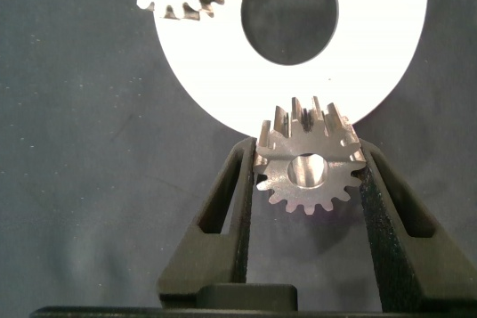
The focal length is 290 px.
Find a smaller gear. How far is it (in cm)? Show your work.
Location: (309, 162)
Endpoints: (256, 148), (364, 163)
Size in pixels = √((364 - 256)² + (163 - 148)²) = 109 px
Actual size ≈ 4.0 cm
Depth = focal length × actual size / size in pixels = 290 × 4.0 / 109 = 10.6 cm
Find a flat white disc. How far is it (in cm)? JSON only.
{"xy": [200, 60], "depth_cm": 15.8}
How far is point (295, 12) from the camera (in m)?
0.154
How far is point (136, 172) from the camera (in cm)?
19.1
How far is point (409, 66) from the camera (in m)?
0.166
